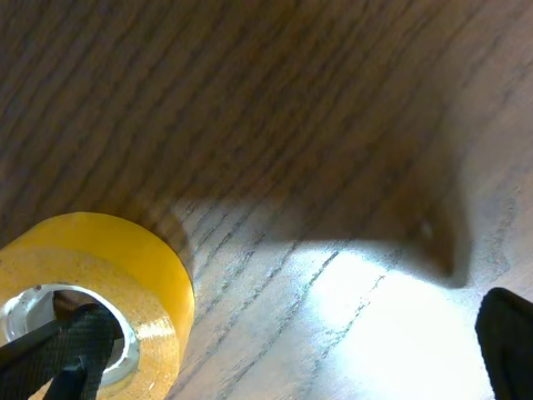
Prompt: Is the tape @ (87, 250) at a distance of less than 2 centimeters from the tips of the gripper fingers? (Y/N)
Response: N

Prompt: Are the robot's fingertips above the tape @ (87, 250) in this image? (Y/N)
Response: N

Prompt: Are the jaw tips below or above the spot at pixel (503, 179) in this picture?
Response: below

